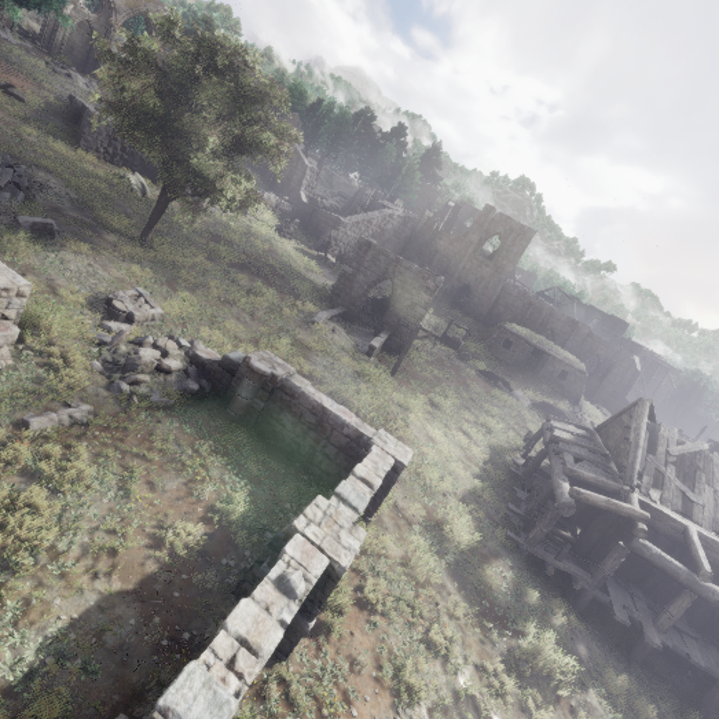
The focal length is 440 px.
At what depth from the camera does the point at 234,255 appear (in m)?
26.0

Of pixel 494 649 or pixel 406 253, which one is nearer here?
pixel 494 649

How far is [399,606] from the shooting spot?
37.6 ft

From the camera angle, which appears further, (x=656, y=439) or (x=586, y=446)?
(x=586, y=446)

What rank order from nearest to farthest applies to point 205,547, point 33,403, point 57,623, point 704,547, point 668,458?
point 57,623
point 205,547
point 33,403
point 704,547
point 668,458

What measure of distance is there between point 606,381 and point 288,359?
128ft

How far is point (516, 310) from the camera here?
46.0 meters

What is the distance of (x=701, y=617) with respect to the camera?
631 inches

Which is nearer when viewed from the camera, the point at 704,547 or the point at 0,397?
the point at 0,397

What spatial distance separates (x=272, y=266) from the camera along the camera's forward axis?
1083 inches

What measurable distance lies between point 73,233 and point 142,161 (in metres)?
13.8

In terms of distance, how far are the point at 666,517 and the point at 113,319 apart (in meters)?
20.7

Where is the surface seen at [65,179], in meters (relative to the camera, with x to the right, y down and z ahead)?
(-14.19, -8.78, 21.60)

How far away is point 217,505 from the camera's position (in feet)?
36.2

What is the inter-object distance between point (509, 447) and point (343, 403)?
1254cm

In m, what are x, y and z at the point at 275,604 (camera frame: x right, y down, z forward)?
(-1.24, 3.66, 6.87)

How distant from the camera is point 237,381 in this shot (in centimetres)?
1424

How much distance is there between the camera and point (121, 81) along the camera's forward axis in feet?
50.4

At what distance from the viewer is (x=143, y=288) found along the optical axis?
17552 millimetres

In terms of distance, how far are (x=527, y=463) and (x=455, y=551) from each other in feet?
36.4

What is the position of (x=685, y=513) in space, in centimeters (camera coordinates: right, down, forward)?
(1268, 594, 1680)

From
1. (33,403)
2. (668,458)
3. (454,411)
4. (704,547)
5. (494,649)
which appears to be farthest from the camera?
(454,411)

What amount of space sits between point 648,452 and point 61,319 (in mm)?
22365
